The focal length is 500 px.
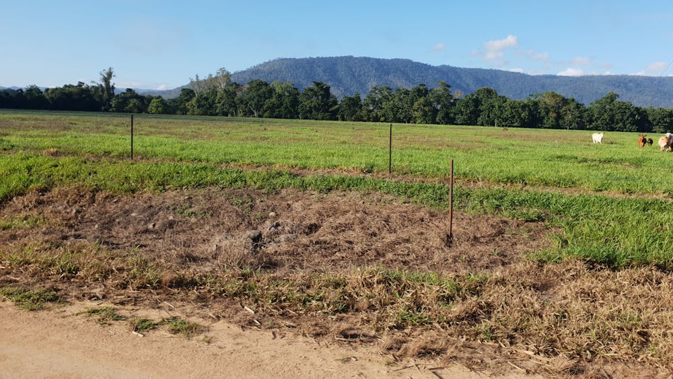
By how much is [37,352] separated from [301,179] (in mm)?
6551

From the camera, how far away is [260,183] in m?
9.51

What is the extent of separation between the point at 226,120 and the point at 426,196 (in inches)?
1724

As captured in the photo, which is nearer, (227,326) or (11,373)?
(11,373)

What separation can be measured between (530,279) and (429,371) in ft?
7.60

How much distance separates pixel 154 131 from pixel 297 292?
2526 centimetres

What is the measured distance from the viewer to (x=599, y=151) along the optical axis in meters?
23.0

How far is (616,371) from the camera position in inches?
143

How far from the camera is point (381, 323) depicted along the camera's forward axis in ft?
14.2

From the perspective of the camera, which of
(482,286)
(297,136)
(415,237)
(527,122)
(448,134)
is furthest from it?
(527,122)

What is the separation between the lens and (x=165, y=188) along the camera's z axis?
948 centimetres

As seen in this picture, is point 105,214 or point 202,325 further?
point 105,214

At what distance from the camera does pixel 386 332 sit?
4.19 m

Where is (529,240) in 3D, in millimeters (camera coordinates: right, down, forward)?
(2573, 680, 6695)

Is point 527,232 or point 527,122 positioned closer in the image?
point 527,232

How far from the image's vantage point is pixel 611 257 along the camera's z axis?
5809mm

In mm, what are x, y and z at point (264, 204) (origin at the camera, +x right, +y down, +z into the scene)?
(-1183, 253, 8234)

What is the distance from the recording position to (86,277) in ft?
17.4

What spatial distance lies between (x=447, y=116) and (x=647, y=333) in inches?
3003

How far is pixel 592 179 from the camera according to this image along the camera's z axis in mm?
11859

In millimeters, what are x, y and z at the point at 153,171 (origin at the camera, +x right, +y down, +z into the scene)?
(-3831, -381, 10555)

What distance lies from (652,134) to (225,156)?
179 ft

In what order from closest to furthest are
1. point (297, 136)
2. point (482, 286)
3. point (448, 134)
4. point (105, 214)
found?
point (482, 286) → point (105, 214) → point (297, 136) → point (448, 134)
